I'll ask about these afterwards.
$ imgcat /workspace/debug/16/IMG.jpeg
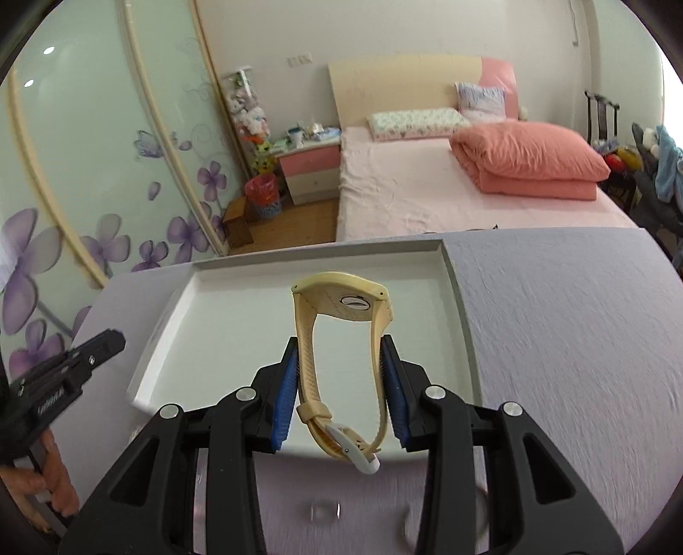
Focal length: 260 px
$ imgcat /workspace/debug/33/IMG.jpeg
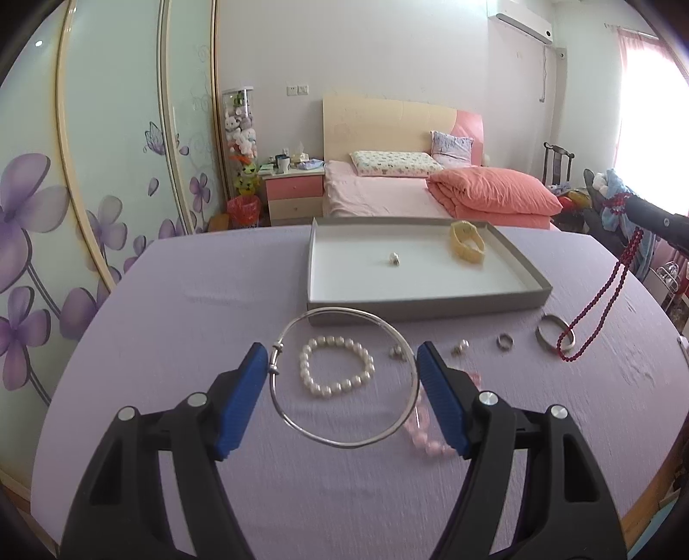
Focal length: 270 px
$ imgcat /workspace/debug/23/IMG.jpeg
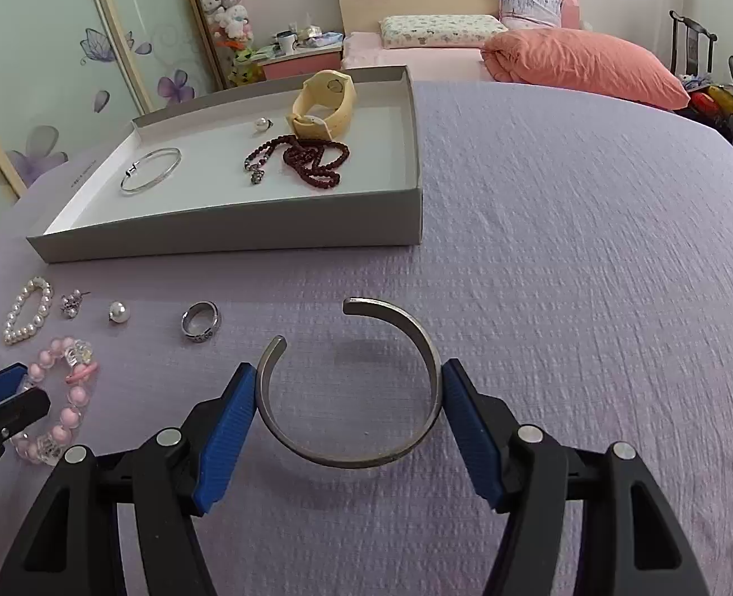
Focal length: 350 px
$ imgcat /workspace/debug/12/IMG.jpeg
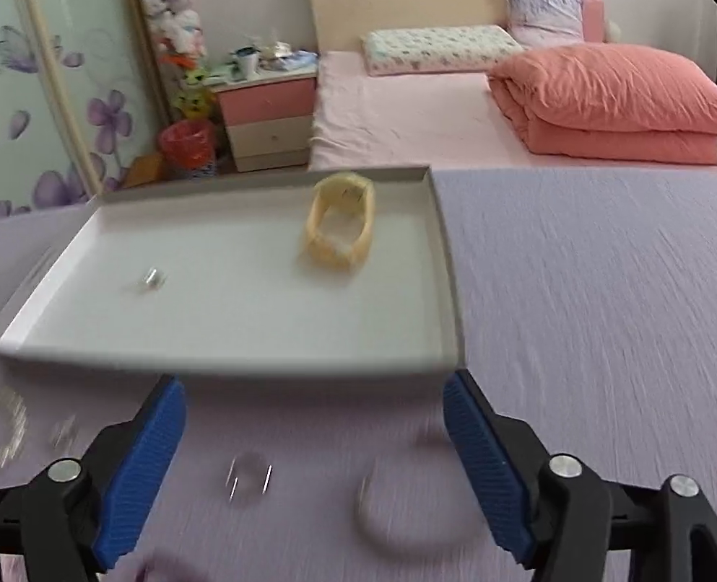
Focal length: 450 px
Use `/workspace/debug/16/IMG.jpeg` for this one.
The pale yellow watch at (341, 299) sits 4.6 inches from the camera.
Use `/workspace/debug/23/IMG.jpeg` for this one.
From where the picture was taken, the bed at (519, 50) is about 29.2 inches away.
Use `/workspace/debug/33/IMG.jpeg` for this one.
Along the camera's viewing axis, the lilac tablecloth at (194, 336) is 10.3 inches out.
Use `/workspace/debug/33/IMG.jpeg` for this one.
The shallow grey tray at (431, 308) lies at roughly 10.8 inches from the camera.
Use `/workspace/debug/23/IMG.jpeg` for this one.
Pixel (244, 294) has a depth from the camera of 6.5 inches.
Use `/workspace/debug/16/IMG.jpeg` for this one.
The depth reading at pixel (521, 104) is 57.7 inches.
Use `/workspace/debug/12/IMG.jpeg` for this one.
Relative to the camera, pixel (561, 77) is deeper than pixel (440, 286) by 25.8 inches.
